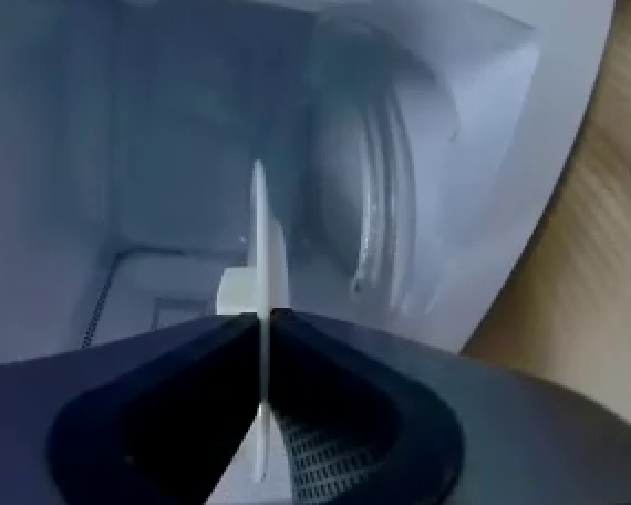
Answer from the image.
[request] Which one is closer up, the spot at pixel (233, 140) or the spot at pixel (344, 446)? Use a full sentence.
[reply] For the spot at pixel (233, 140) versus the spot at pixel (344, 446), closer to the camera is the spot at pixel (344, 446).
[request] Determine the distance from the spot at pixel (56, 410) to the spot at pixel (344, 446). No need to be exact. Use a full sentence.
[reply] The real-world distance between the spot at pixel (56, 410) and the spot at pixel (344, 446) is approximately 7 centimeters.
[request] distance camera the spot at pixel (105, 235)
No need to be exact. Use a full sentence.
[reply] The camera is separated from the spot at pixel (105, 235) by 31 centimeters.
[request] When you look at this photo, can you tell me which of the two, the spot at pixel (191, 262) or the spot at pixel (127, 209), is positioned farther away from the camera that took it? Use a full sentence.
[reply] Between the spot at pixel (191, 262) and the spot at pixel (127, 209), the more distant from the lens is the spot at pixel (191, 262).
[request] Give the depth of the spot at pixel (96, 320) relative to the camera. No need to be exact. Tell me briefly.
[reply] The depth of the spot at pixel (96, 320) is 28 centimeters.
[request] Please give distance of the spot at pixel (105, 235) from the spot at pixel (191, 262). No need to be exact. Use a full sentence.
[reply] The Euclidean distance from the spot at pixel (105, 235) to the spot at pixel (191, 262) measures 10 centimeters.
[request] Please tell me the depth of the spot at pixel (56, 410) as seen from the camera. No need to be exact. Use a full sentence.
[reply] The camera is separated from the spot at pixel (56, 410) by 5 centimeters.
